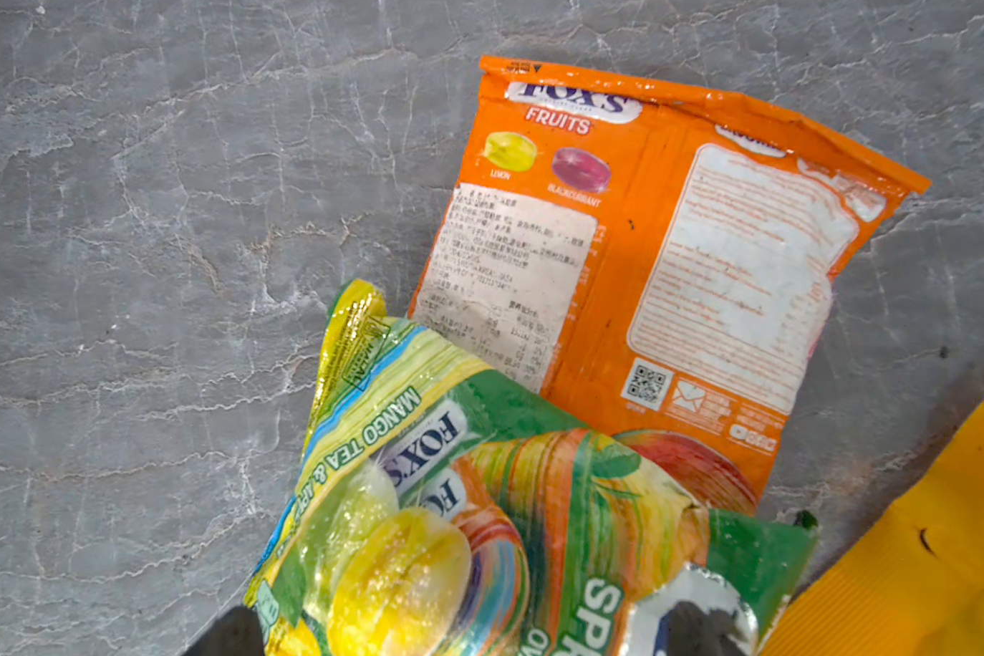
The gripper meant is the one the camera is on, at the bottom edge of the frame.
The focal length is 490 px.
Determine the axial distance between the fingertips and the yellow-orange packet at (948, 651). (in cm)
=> About 1.9 cm
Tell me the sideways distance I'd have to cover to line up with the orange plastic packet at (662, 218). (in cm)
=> 6.1 cm right
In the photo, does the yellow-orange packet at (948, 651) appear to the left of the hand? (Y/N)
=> N
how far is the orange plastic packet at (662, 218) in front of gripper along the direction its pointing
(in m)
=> About 0.081 m
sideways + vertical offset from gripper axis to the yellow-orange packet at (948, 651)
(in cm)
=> 13.2 cm right, 3.6 cm down
